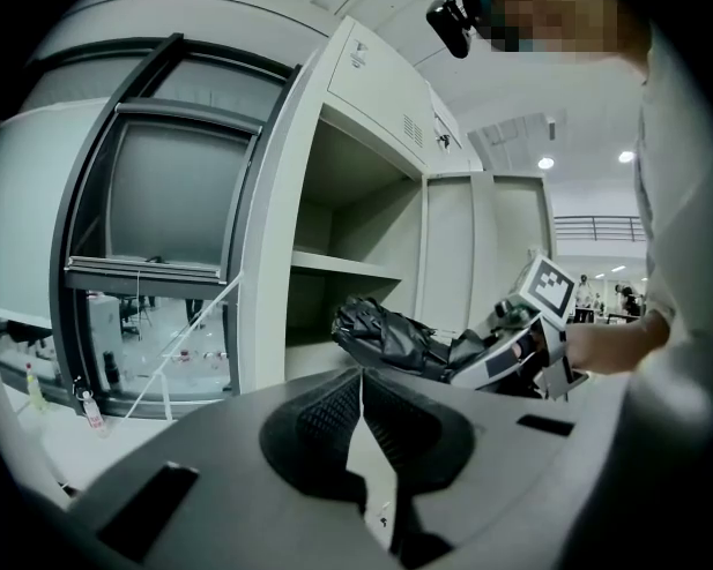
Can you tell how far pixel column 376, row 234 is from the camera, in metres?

~0.458m

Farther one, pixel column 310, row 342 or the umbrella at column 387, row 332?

pixel column 310, row 342

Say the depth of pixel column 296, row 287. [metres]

~0.596m

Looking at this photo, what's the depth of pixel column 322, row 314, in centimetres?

~64.5cm

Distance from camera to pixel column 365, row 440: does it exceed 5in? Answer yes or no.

yes

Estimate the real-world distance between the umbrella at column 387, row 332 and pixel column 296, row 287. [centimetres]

~46.7cm

